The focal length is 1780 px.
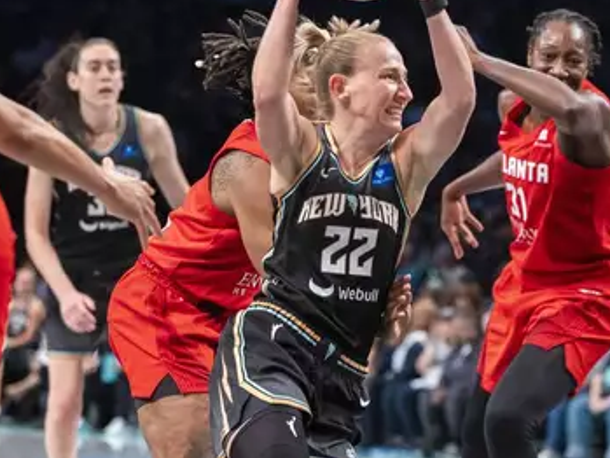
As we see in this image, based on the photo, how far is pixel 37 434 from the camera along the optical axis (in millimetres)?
15524

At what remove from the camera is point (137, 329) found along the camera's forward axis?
18.1 ft

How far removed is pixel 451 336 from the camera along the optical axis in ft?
45.3

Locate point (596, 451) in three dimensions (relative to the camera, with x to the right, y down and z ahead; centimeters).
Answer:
(215, 164, 1316)

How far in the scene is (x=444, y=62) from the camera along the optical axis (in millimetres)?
4880

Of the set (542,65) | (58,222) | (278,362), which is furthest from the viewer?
(58,222)

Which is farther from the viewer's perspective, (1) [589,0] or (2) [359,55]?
(1) [589,0]

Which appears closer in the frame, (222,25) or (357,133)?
(357,133)

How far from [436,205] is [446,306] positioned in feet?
14.4

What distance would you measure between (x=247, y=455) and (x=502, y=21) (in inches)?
674

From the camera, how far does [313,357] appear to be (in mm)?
4784

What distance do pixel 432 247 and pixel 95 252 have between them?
10.4m

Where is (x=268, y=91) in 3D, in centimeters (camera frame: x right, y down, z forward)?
(-10, -37, 472)

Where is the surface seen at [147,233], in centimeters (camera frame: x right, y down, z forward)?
(-38, 1, 430)

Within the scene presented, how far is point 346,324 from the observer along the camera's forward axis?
4.81 metres

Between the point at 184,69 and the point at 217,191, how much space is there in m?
16.8

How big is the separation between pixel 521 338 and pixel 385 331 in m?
1.53

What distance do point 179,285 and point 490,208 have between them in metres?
13.2

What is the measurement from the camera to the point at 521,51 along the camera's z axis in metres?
20.8

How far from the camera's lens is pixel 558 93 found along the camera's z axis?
595 cm

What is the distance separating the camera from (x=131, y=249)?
25.6ft

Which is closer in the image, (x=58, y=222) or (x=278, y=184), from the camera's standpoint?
(x=278, y=184)

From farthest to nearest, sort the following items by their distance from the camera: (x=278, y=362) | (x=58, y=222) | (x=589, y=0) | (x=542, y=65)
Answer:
(x=589, y=0) > (x=58, y=222) > (x=542, y=65) > (x=278, y=362)
